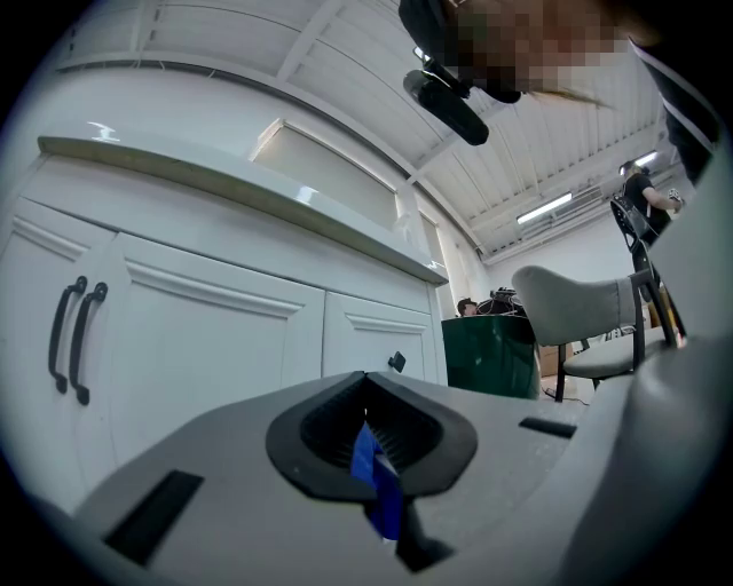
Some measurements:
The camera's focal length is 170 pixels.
[request] Calculate the distance from pixel x=483, y=276 to pixel x=424, y=176. Report lengths in mm. Digits only.
[reply] 2709
[request] Find the distance between pixel x=383, y=267 and the camera. Report lengths in mm. Digits only.
[reply] 368
[request] I want to know how far pixel x=411, y=347 is from the camera. Report lengths in mm. Digits only.
[reply] 352
[request] Order pixel x=352, y=370 and pixel x=483, y=276 by distance to the camera: which is closest?
[reply] pixel x=352, y=370
[request] What's the camera's distance to pixel x=424, y=176 in mm? Digits only.
[reply] 2143
[request] Please estimate how far pixel x=352, y=370 lies from pixel x=387, y=330. Report lengths in mm. Digits only.
[reply] 105
